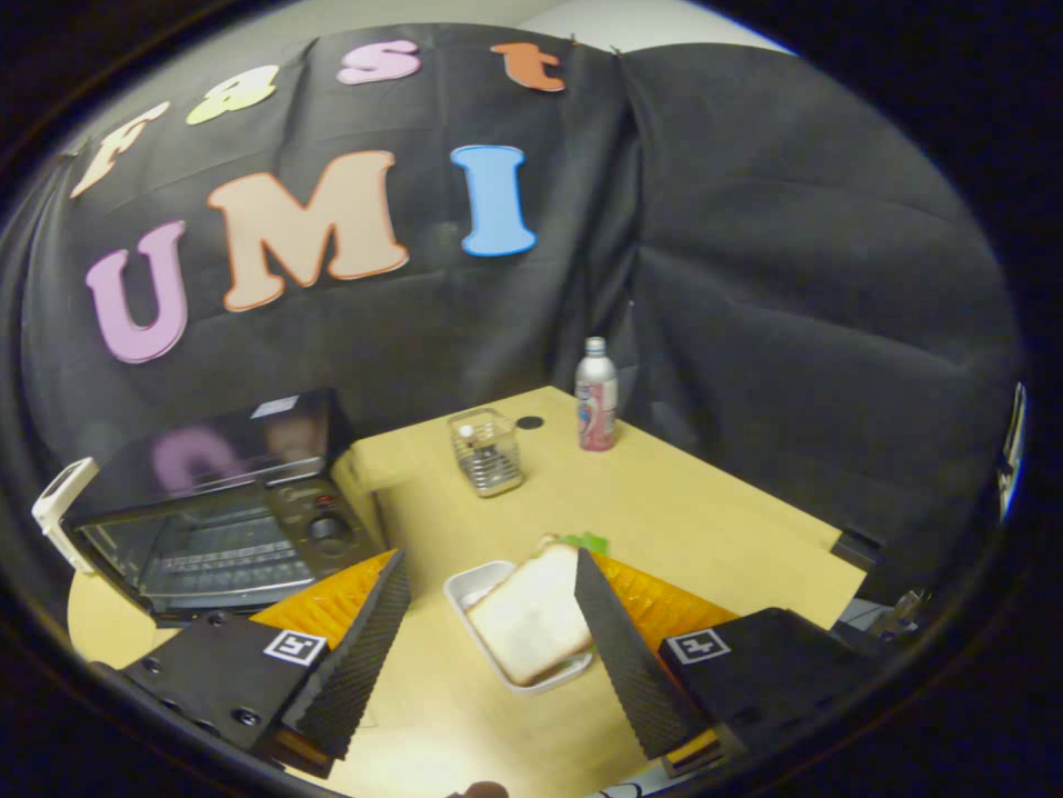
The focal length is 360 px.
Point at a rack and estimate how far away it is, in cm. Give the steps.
Position in the image: (487, 451)
Edges: (457, 458), (518, 446)
Span in the image = sqrt((518 - 457)**2 + (458 - 446)**2) = 62 px
Actual span ~ 8.1 cm
Distance from the camera = focal length * actual span / span in the image = 360 * 8.1 / 62 = 47.0 cm
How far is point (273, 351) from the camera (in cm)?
59.3
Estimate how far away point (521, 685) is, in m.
0.188
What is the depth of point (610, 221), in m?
0.787
